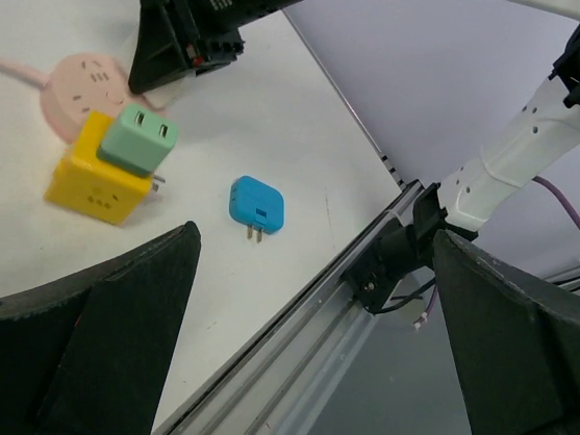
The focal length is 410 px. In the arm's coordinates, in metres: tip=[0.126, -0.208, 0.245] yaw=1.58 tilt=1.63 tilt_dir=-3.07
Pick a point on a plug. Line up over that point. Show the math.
Plug: pixel (140, 138)
Where the gripper would land: (74, 385)
Gap right in the picture ≈ -0.050 m, after correcting for the viewing angle (in raw pixels, the point is right of the landing spot)
Gap up in the picture ≈ 0.131 m
Picture right, in the arm's axes = (cos(yaw), sin(yaw)) = (cos(1.58), sin(1.58)) = (-0.009, 1.000)
Picture up, in the arm's axes = (-sin(yaw), cos(yaw)) = (-1.000, -0.009)
Move = gap right · picture right + gap up · picture up = -0.050 · (-0.009, 1.000) + 0.131 · (-1.000, -0.009) = (-0.131, -0.051) m
Goal = tip + move = (0.126, -0.208) + (-0.131, -0.051) = (-0.005, -0.259) m
Length of the move = √((-0.131)² + (-0.051)²) = 0.141 m
Already lined up (within 0.02 m)? 0.141 ≥ 0.02, so no
